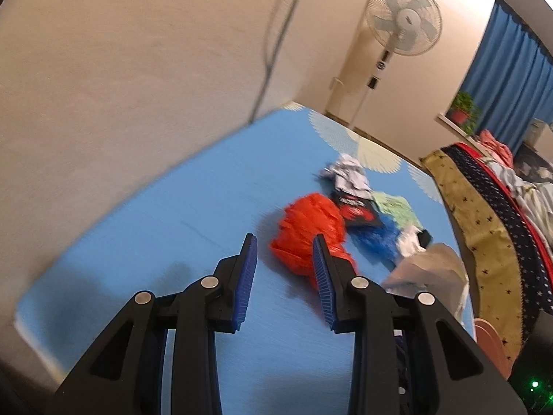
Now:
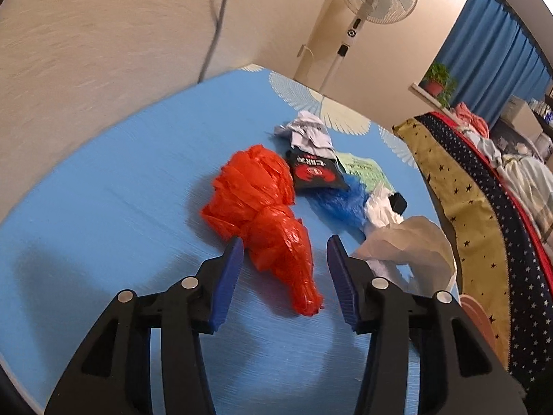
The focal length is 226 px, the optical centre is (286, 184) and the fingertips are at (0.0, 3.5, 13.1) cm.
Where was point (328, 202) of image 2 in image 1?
[367, 238]
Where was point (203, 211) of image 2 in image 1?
[271, 245]
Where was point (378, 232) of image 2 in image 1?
[406, 259]
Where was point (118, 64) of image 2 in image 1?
[187, 109]
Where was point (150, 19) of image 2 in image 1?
[214, 69]
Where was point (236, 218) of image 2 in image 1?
[303, 253]
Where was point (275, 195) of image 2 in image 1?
[333, 236]
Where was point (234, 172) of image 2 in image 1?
[301, 216]
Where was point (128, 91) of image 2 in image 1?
[195, 133]
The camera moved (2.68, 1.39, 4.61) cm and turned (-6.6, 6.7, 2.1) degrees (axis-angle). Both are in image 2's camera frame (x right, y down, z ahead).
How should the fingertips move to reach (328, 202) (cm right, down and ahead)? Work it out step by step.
In image 1: (367, 238)
Lens distortion: too large to triangulate
Estimated depth ≈ 23.2 cm
Right of the camera = (x − centre x) × depth ÷ focal length = (328 − 286) × 23.2 ÷ 226 = 4.3 cm
Down from the camera = (y − centre y) × depth ÷ focal length = (202 − 184) × 23.2 ÷ 226 = 1.8 cm
Offset = (right, down, depth) − fingertips = (4.3, 1.8, 23.2) − (0.0, 3.5, 13.1) = (4.3, -1.7, 10.1) cm
Between the fingers? no
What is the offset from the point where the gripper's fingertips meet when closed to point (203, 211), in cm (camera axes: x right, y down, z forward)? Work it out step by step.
In image 1: (271, 245)
Lens distortion: too large to triangulate
Estimated depth ≈ 16.3 cm
Right of the camera ≈ -6.3 cm
Down from the camera ≈ 2.1 cm
Offset = (right, down, depth) − fingertips = (-6.3, 2.1, 16.3) − (0.0, 3.5, 13.1) = (-6.3, -1.4, 3.2) cm
Between the fingers? no
